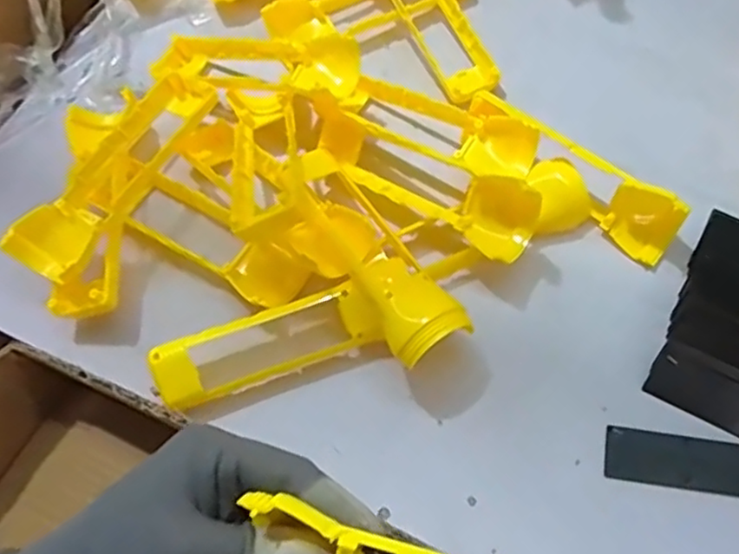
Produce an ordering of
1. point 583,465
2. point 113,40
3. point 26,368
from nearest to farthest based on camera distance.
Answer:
1. point 583,465
2. point 26,368
3. point 113,40

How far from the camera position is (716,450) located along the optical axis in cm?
35.6

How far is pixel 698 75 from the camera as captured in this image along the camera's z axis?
468mm

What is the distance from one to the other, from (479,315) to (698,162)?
20.6cm

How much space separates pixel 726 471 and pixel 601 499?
0.08 m

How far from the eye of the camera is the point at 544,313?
16.17 inches

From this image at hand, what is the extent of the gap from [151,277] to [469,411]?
0.772ft

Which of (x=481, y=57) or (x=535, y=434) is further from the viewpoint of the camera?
(x=481, y=57)

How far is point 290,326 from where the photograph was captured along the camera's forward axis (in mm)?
429

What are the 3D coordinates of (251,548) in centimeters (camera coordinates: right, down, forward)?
(-4.1, 9.8, 23.9)

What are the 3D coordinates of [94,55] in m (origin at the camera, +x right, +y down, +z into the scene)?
(-0.217, -0.178, 0.546)

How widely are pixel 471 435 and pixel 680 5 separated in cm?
38.6

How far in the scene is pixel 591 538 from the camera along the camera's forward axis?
35.3 cm

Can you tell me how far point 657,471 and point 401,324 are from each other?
6.83 inches

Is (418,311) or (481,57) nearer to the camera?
(418,311)

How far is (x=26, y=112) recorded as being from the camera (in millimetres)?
533

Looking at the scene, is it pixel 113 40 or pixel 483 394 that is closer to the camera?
pixel 483 394

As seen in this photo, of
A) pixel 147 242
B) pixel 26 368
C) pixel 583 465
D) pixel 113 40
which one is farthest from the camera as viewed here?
pixel 113 40

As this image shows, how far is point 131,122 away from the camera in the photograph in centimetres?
46.1

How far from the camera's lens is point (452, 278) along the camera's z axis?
423 mm

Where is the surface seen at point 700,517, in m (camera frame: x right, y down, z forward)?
(0.191, 0.139, 0.349)

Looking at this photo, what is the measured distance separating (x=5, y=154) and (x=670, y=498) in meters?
0.53

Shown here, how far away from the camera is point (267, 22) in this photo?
51.5cm
